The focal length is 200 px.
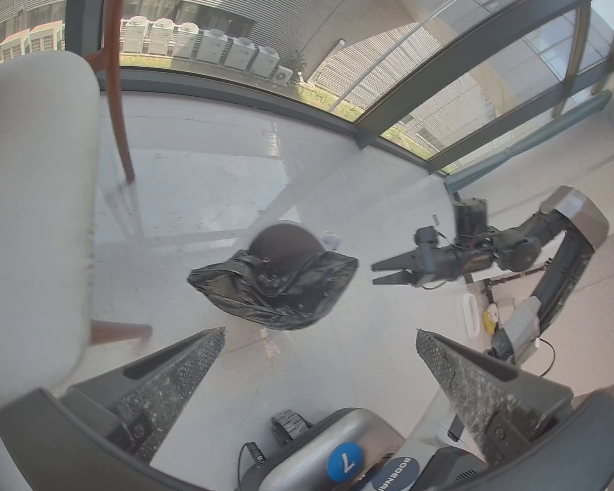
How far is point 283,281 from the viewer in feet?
1.384

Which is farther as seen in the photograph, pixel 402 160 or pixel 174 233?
pixel 402 160

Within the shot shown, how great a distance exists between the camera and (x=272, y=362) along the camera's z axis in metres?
0.557

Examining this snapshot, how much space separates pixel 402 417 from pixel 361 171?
1.411m

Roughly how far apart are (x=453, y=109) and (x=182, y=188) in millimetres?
2036

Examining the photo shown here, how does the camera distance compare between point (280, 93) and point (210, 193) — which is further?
point (280, 93)

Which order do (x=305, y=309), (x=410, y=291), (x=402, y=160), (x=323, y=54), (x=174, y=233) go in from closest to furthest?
(x=305, y=309) → (x=174, y=233) → (x=323, y=54) → (x=410, y=291) → (x=402, y=160)

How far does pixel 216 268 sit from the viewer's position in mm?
327

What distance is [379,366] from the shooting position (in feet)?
2.624

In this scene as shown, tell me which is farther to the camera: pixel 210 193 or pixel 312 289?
pixel 210 193

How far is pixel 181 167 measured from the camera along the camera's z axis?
1.832 feet

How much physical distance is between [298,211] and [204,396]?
67.4 centimetres

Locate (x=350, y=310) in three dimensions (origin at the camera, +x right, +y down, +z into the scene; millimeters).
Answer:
(173, 265, 792)

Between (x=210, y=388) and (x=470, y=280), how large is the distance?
9.249ft

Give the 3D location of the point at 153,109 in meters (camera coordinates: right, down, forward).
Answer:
(-0.553, -0.477, 0.532)

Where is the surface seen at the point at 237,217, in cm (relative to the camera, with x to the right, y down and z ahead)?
(-22.3, -8.8, 63.1)

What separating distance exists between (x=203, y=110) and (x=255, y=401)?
101.4 cm

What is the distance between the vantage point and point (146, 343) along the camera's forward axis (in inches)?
15.09

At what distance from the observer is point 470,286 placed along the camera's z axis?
2.180 meters

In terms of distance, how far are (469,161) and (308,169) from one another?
295.2 cm

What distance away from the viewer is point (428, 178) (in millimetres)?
2236

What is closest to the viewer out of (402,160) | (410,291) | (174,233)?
(174,233)

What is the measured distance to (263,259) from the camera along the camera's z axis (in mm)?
398
